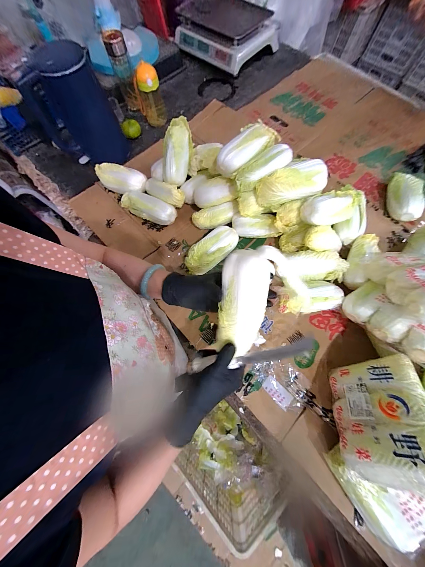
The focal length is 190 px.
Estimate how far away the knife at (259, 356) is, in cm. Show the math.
Opposite edges: (189, 366), (314, 345)
Actual size across the view ≈ 19.7 cm
Size in the image = √((314 − 189)² + (366 − 345)²) = 127 px
Depth = focal length × actual size ÷ size in the image = 190 × 19.7 ÷ 127 = 29.5 cm
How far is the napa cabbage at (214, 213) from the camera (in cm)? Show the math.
Opposite edges: (192, 223), (237, 211)
Actual size across the view ≈ 13.4 cm
Size in the image = √((237 − 192)² + (223 − 211)²) = 47 px
Depth = focal length × actual size ÷ size in the image = 190 × 13.4 ÷ 47 = 54.2 cm
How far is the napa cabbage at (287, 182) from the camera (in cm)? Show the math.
Opposite edges: (255, 198), (327, 169)
Actual size across the view ≈ 18.2 cm
Size in the image = √((327 − 255)² + (198 − 169)²) = 78 px
Depth = focal length × actual size ÷ size in the image = 190 × 18.2 ÷ 78 = 44.3 cm
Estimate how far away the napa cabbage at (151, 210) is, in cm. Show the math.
Opposite edges: (121, 197), (175, 219)
Actual size across the view ≈ 17.3 cm
Size in the image = √((175 − 121)² + (219 − 197)²) = 58 px
Depth = focal length × actual size ÷ size in the image = 190 × 17.3 ÷ 58 = 56.7 cm
